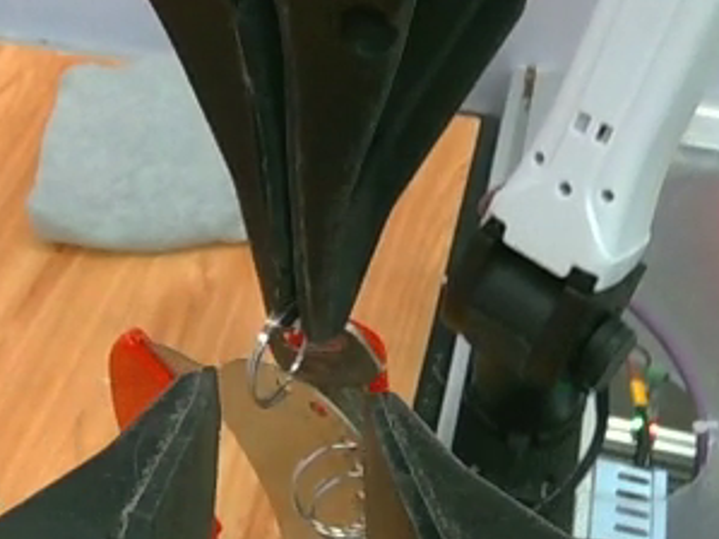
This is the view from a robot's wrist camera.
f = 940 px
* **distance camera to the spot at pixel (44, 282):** 0.609 meters
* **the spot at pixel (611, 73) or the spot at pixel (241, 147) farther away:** The spot at pixel (611, 73)
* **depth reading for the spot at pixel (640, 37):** 0.382 meters
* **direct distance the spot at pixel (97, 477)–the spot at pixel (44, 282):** 0.541 meters
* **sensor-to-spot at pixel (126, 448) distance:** 0.109 meters
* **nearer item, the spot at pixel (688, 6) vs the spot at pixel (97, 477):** The spot at pixel (97, 477)
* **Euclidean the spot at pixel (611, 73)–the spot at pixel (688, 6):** 0.039 meters
